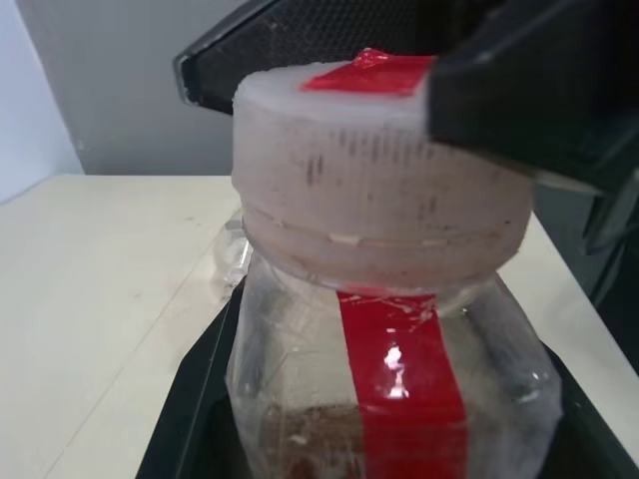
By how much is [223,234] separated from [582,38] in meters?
0.347

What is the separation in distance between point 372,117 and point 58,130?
81.6cm

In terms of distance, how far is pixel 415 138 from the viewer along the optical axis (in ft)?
0.190

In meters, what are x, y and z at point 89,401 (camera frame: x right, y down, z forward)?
(-0.167, 0.115, 0.280)

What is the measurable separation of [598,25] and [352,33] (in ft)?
0.151

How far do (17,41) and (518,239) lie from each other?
80.2cm

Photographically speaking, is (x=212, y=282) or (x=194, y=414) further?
(x=212, y=282)

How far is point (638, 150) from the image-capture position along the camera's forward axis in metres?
0.053

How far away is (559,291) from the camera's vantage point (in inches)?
13.82

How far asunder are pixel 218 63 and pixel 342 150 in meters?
0.029

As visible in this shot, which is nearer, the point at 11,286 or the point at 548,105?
the point at 548,105

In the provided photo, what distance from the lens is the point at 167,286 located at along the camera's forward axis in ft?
1.272

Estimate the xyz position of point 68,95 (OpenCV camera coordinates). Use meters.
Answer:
(-0.428, -0.250, 0.656)

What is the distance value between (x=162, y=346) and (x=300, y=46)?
0.987 feet

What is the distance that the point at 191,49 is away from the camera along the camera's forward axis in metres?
0.069

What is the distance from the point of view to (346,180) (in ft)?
0.206

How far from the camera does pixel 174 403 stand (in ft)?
0.198

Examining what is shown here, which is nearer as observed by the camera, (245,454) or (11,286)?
(245,454)

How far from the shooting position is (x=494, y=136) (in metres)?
0.053

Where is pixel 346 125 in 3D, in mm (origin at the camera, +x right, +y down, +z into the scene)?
(4, -18, 59)

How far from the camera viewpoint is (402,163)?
0.060m

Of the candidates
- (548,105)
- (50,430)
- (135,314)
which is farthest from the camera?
(135,314)

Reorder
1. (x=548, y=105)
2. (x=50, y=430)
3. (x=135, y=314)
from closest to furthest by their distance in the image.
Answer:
(x=548, y=105), (x=50, y=430), (x=135, y=314)
